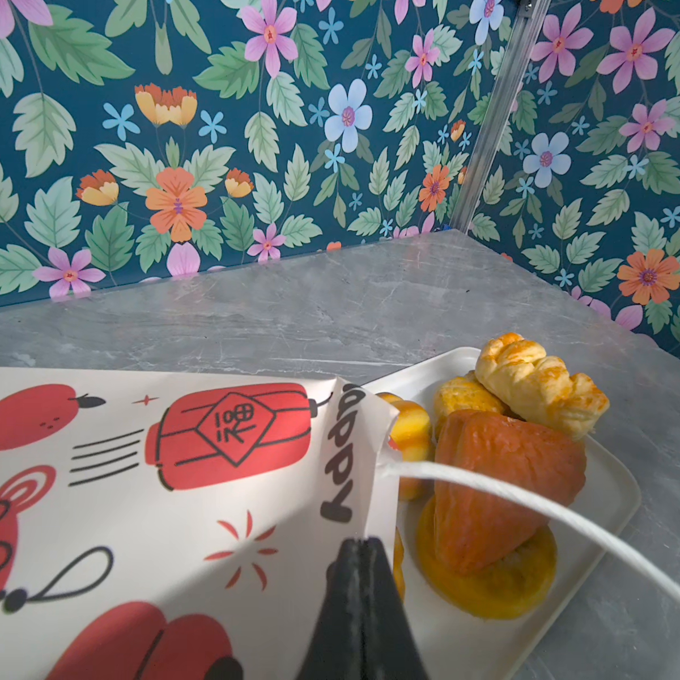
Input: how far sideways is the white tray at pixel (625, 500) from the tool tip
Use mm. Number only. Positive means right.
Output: +241
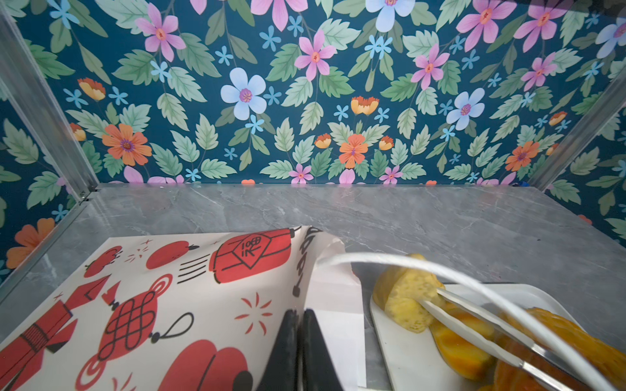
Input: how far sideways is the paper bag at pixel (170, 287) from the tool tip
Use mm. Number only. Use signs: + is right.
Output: -93
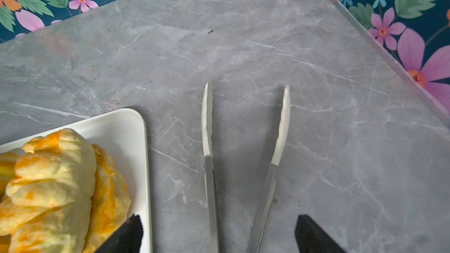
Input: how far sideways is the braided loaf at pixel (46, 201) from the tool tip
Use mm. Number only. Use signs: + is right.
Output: -128
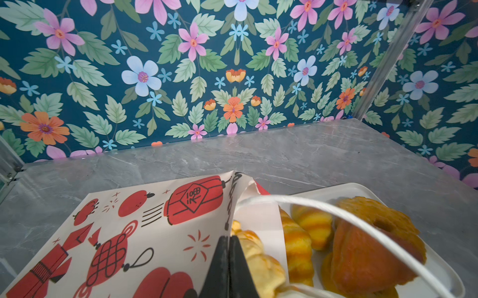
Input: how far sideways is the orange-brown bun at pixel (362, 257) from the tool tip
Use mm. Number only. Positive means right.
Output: +184
